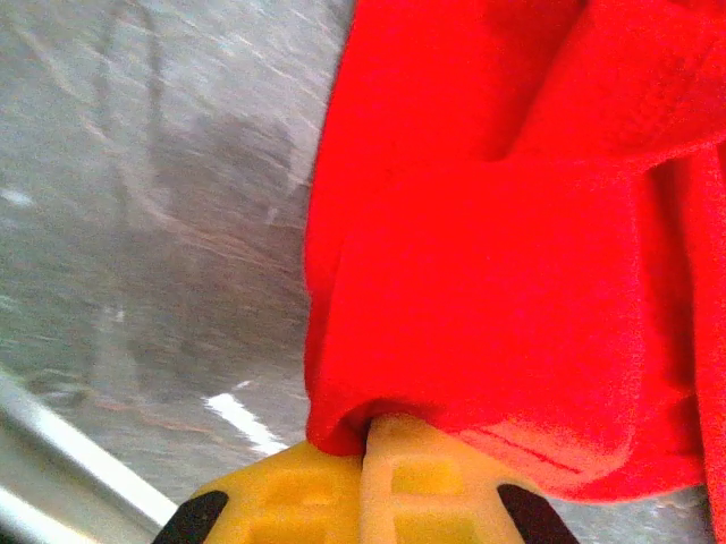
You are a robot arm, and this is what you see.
[INFO] viewer distance to point (109, 317): 10.3 centimeters
[INFO] point (148, 490) z-depth: 11.5 centimeters
[INFO] point (687, 77) camera distance: 10.6 centimeters
[INFO] depth at point (275, 201): 10.8 centimeters
